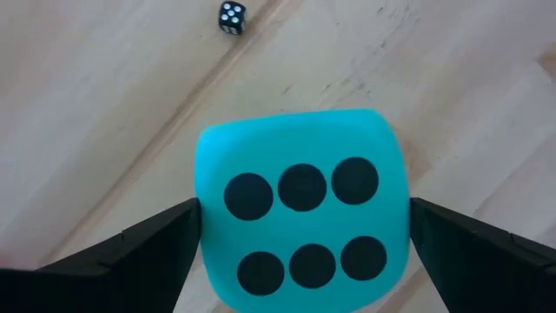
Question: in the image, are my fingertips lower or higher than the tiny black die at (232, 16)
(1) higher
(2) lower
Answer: 2

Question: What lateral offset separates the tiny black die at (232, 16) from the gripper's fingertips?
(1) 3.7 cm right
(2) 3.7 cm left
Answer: 2

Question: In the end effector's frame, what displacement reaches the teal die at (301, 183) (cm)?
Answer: 0.3 cm left, 1.4 cm up, 0.7 cm back.

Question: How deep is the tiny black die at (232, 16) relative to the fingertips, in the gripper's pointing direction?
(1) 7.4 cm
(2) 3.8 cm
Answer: 1

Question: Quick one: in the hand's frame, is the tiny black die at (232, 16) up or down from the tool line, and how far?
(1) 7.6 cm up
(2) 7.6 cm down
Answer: 1

